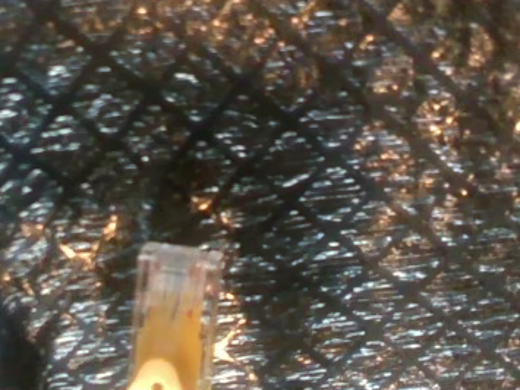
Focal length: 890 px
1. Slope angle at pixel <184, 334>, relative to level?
27°
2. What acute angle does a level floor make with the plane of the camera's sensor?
27°
